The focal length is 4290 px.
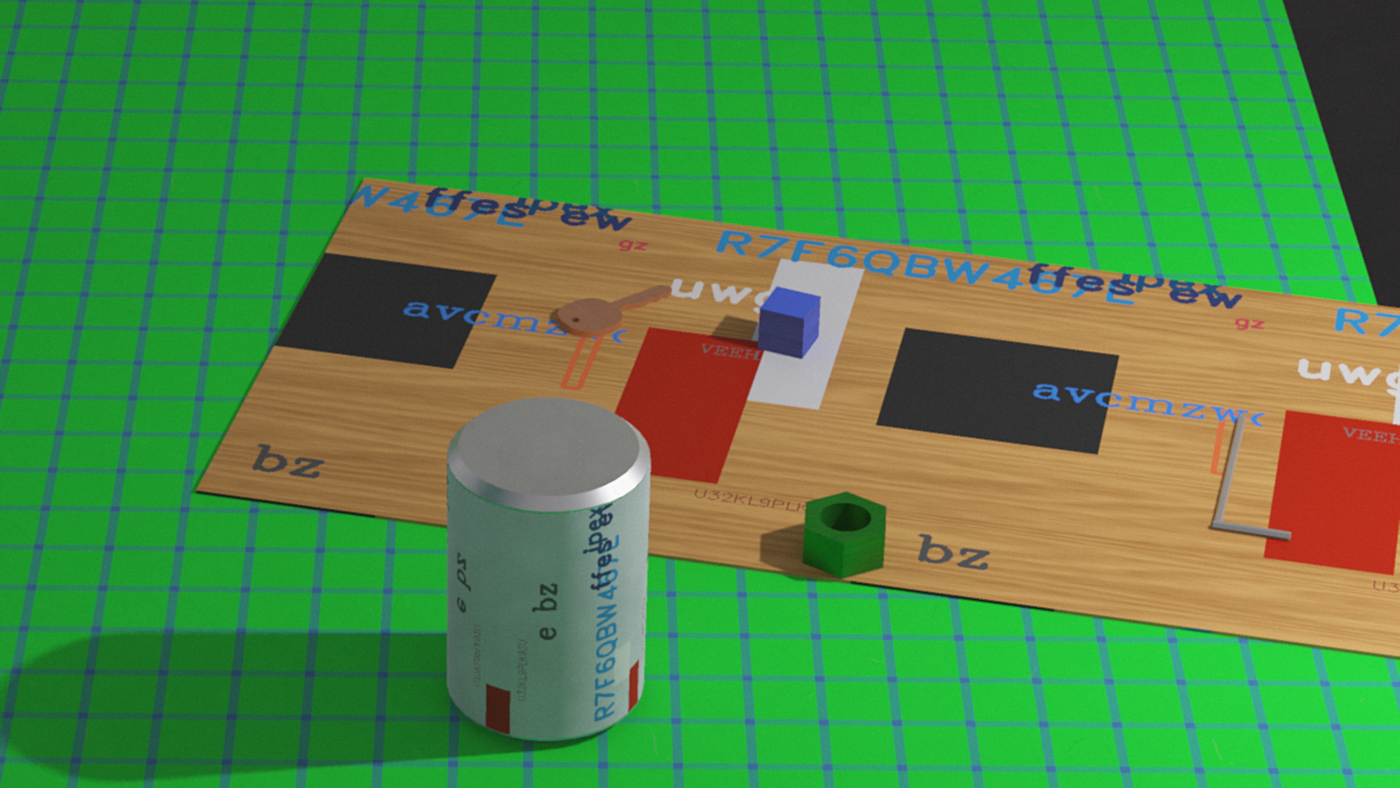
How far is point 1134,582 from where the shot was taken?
1.691 m

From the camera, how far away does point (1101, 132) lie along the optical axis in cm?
200.6

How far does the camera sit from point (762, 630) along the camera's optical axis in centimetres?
165.8

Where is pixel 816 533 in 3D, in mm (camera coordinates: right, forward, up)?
(46, 1683, -55)

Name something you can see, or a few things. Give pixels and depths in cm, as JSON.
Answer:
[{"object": "hex key", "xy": [1226, 491], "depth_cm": 174.2}]

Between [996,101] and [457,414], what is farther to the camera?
[996,101]

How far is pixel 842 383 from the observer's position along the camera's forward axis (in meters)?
1.809

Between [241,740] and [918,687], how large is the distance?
25.6cm

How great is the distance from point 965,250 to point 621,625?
394 millimetres

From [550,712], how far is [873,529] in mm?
174

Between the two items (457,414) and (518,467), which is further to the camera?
(457,414)

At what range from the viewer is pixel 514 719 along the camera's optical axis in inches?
62.35

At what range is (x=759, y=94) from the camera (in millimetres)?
2027

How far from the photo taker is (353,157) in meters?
1.963

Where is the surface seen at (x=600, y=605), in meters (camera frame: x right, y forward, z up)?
(-0.036, 1.562, -0.077)

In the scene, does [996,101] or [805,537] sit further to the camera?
[996,101]

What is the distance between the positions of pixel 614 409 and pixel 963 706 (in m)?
0.241

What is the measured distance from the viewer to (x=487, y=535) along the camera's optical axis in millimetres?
1546
